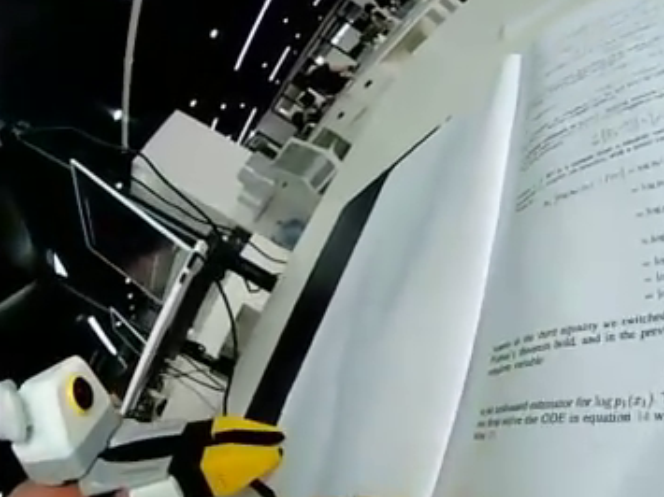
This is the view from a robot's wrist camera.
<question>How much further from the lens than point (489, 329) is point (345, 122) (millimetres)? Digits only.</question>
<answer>2757</answer>
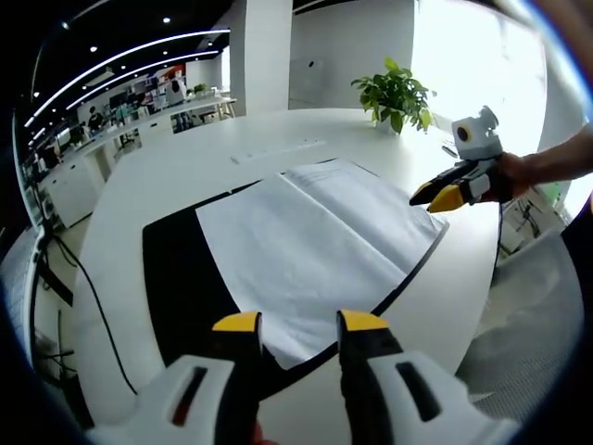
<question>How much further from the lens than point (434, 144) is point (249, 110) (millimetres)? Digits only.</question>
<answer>1635</answer>
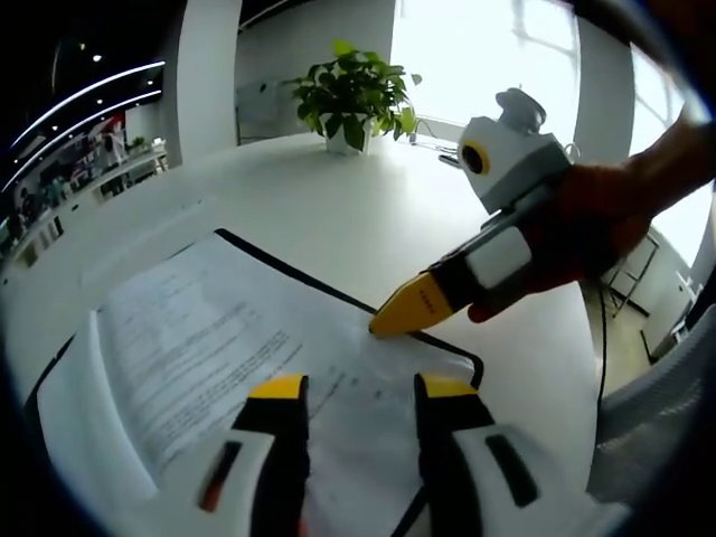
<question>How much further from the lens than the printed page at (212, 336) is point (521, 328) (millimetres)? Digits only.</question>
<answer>33</answer>
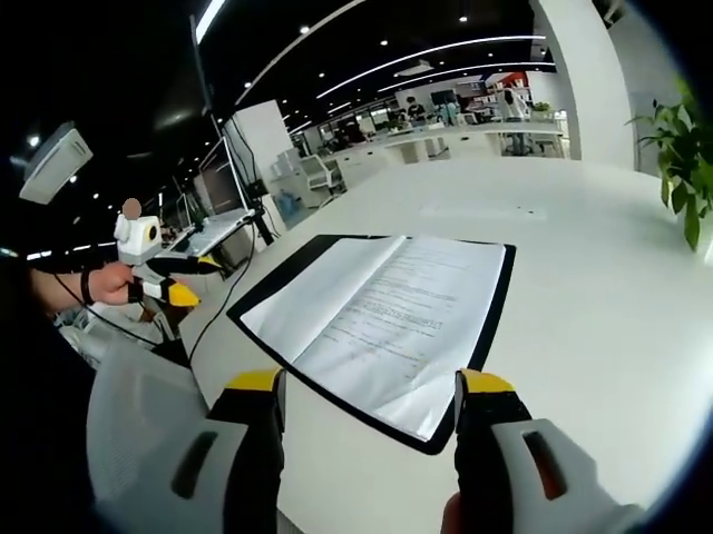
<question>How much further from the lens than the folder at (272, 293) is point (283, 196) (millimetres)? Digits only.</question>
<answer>3494</answer>
